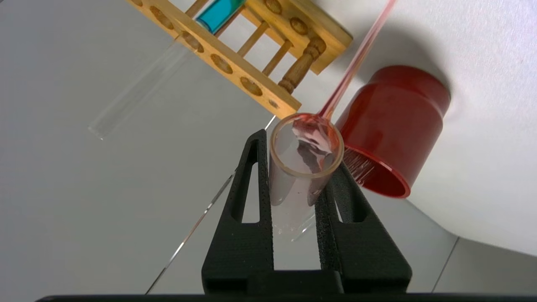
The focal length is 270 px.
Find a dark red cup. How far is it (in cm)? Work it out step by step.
Pixel: (388, 124)
Edges: (347, 106), (431, 148)
Apparent span = √((431 − 347)² + (148 − 106)²) = 94 px
Real span ≈ 7.3 cm
Distance = focal length × real span / apparent span = 270 × 7.3 / 94 = 21.0 cm
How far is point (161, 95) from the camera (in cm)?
40.2
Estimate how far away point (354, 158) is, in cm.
25.1
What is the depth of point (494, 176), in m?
0.275
